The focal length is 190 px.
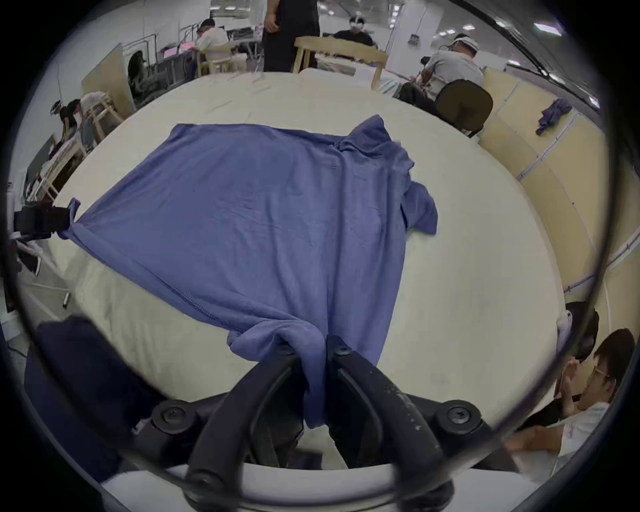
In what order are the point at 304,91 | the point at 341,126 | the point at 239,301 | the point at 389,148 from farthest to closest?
1. the point at 304,91
2. the point at 341,126
3. the point at 389,148
4. the point at 239,301

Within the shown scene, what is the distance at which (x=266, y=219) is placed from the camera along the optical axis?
0.688 ft

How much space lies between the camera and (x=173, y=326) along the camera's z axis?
15.3 cm

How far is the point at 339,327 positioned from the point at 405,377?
9.8 centimetres

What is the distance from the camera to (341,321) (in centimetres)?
17.2

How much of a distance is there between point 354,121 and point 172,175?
0.423m

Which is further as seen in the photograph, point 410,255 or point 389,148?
point 389,148

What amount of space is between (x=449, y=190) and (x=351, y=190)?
0.256 metres

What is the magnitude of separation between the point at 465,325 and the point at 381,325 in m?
0.140

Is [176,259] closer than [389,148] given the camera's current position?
Yes

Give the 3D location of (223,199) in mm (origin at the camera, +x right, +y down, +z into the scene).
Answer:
(-123, -73, 215)

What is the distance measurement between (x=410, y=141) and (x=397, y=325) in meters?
0.461

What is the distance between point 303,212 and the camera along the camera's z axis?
221mm

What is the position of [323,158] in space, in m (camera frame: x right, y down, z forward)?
(0.004, -0.151, 0.268)

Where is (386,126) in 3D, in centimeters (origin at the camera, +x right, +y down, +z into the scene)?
(17.9, -35.2, 41.6)

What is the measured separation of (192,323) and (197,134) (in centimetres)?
36.1

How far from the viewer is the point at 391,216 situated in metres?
0.226

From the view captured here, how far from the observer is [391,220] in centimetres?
22.4

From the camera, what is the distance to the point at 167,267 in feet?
0.542

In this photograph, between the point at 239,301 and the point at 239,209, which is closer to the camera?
the point at 239,301

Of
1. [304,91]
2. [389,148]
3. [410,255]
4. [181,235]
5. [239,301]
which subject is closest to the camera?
[239,301]

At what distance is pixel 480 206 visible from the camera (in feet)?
1.100

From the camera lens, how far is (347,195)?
235 mm
